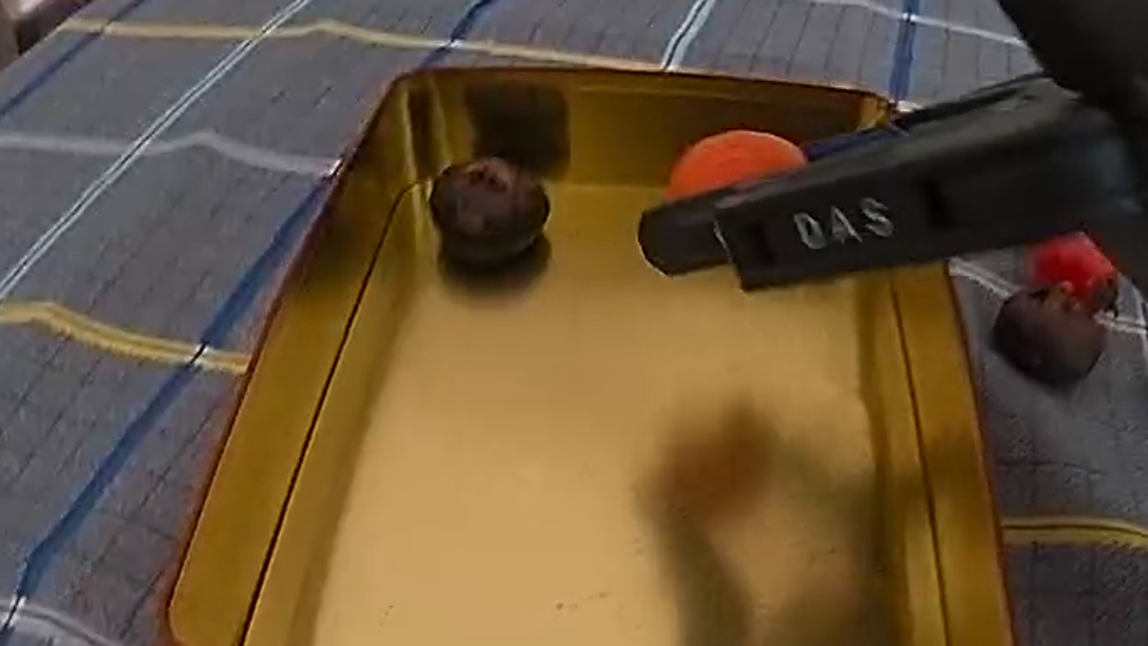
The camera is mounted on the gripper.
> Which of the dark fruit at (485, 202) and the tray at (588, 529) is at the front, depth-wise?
The tray.
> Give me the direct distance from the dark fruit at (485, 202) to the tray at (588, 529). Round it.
5 in.
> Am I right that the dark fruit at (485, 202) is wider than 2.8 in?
No.
